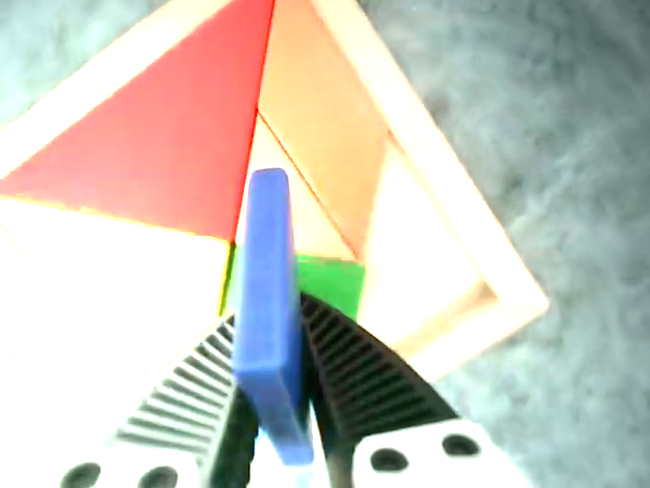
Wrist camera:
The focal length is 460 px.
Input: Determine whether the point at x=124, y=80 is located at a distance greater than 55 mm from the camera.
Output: Yes
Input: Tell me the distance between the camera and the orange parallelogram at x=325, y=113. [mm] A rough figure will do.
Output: 111
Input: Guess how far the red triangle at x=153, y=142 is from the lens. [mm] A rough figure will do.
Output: 115
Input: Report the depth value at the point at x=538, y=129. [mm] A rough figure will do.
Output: 120
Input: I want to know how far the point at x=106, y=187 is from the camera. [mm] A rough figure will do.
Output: 119
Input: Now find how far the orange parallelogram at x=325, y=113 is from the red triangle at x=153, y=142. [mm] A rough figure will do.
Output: 43
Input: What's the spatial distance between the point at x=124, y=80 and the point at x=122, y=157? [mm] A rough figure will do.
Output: 18
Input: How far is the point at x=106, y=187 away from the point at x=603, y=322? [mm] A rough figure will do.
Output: 138
